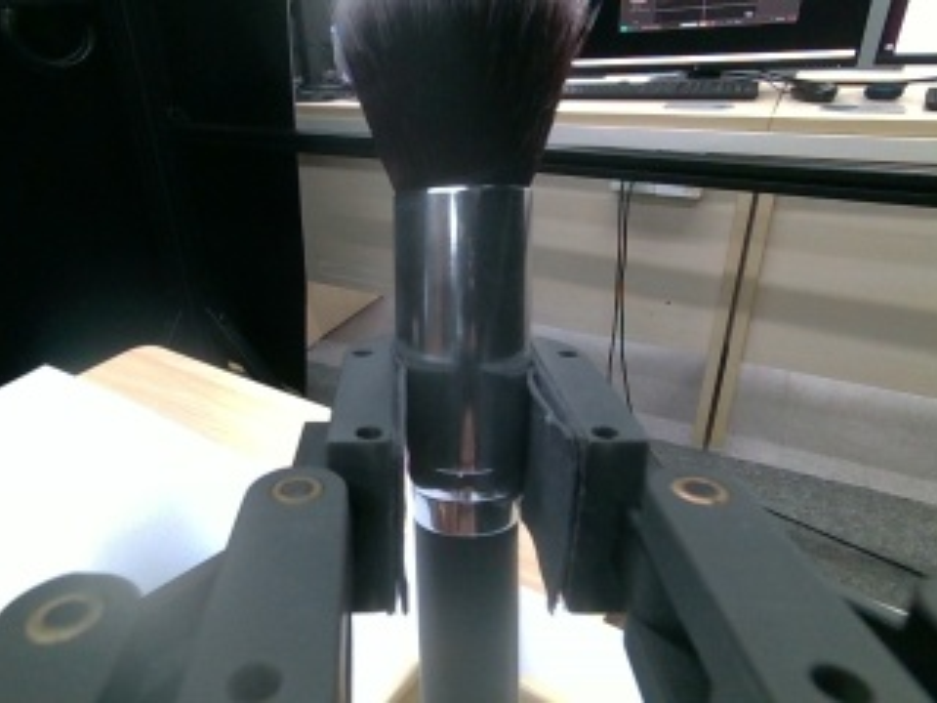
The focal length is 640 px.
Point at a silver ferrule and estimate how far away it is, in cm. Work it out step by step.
Location: (461, 227)
Edge pixels: (462, 188), (462, 534)
Size in the image = 534 - 188 = 346 px
Physical size ≈ 5.1 cm
Depth = focal length × physical size / size in the image = 640 × 5.1 / 346 = 9.4 cm
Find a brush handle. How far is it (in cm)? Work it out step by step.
Location: (467, 563)
Edge pixels: (420, 615), (516, 615)
Size in the image = 516 - 420 = 96 px
Physical size ≈ 1.6 cm
Depth = focal length × physical size / size in the image = 640 × 1.6 / 96 = 10.7 cm
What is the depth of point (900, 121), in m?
1.011
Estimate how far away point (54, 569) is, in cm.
36.7
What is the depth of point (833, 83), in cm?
125.4
